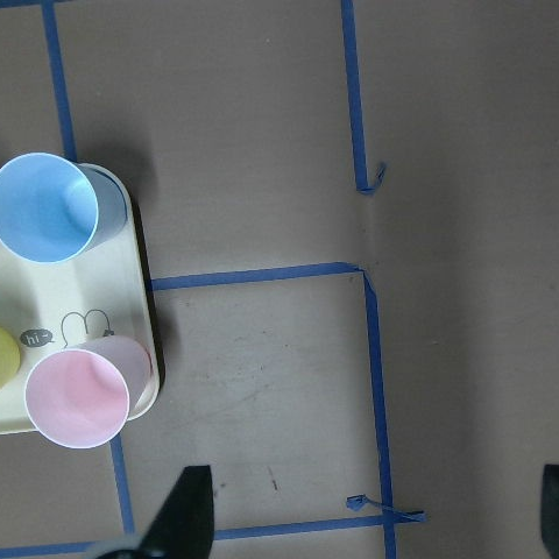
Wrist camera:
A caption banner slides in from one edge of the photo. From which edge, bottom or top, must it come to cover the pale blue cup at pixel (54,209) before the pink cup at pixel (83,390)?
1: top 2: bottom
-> 1
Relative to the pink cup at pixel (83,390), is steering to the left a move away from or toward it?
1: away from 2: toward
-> 2
